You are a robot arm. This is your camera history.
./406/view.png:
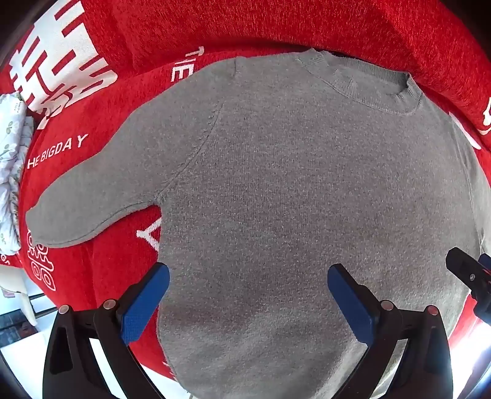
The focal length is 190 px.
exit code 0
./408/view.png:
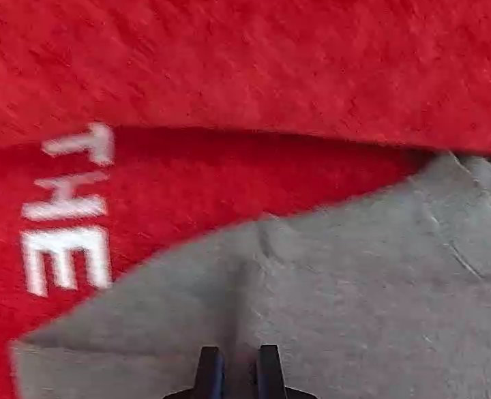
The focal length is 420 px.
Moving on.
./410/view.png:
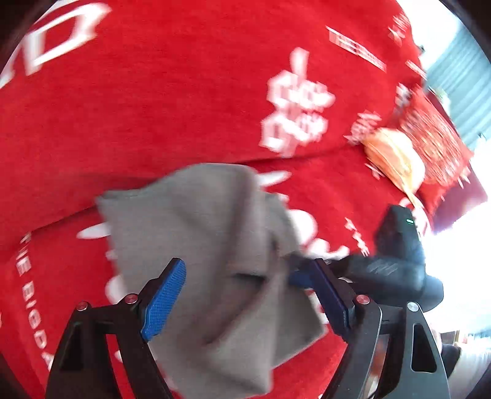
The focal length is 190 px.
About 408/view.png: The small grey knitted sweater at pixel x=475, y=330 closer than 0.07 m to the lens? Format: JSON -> {"result": false}
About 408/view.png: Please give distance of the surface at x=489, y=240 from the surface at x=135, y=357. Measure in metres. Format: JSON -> {"result_m": 0.150}
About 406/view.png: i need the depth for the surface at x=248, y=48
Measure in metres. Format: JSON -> {"result_m": 0.162}
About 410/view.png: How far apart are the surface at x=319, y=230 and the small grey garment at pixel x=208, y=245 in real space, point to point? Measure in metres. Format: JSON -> {"result_m": 0.192}
